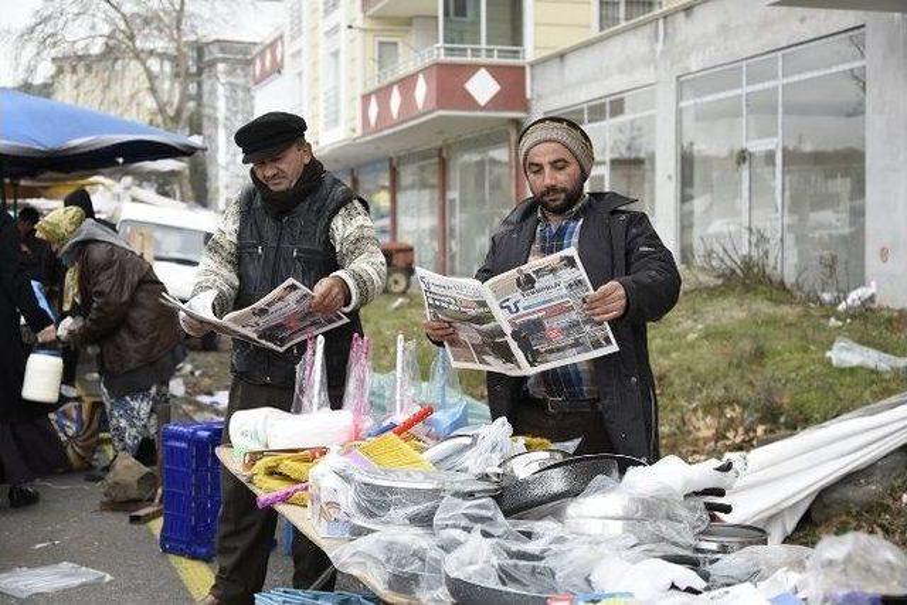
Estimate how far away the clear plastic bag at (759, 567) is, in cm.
261.1
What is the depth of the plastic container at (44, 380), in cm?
719.1
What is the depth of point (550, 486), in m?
3.016
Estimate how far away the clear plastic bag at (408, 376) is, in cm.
441.4
